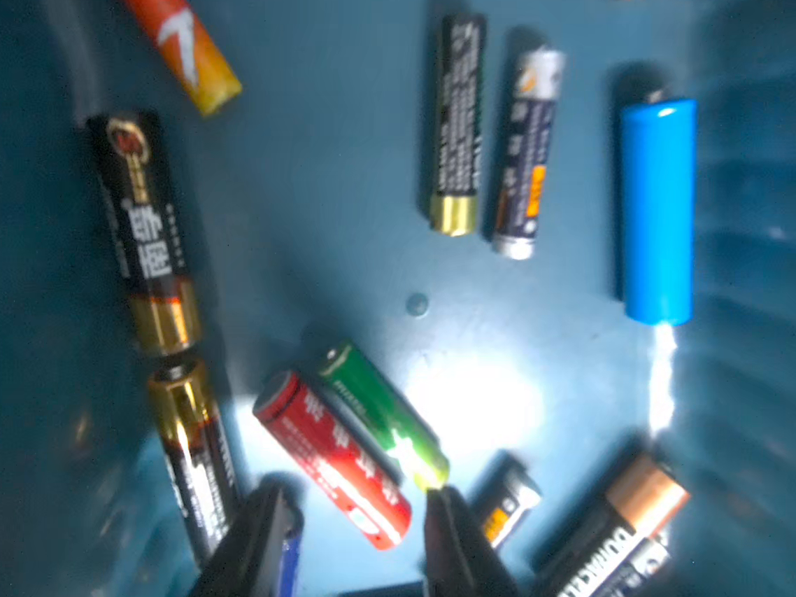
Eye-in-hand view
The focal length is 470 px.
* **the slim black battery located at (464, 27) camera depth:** 97 millimeters.
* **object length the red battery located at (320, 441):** 49 millimeters.
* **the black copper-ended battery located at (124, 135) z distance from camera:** 95 millimeters.
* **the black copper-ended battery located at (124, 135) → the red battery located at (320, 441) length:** 75 millimeters.
